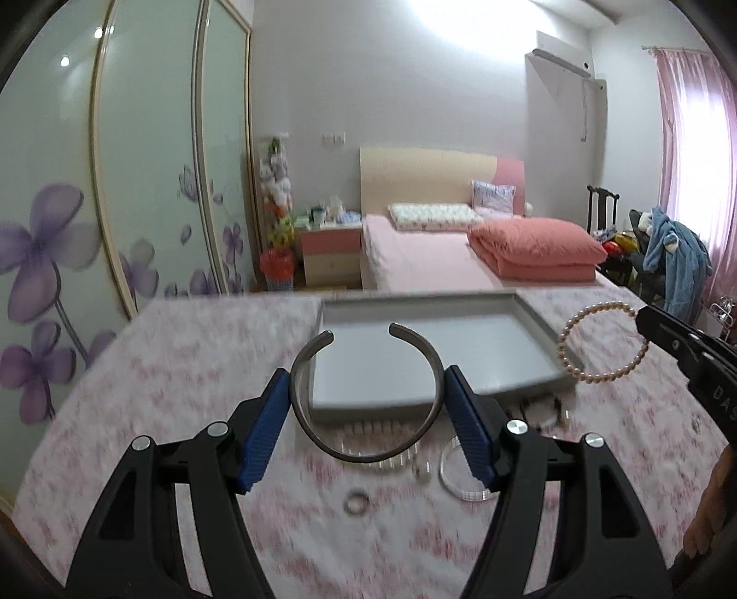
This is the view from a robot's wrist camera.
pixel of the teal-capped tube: no teal-capped tube in view
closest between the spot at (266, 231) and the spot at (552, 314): the spot at (552, 314)
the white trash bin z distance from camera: not in the image
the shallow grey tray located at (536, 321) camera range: 15.1 in
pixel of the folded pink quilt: (537, 251)
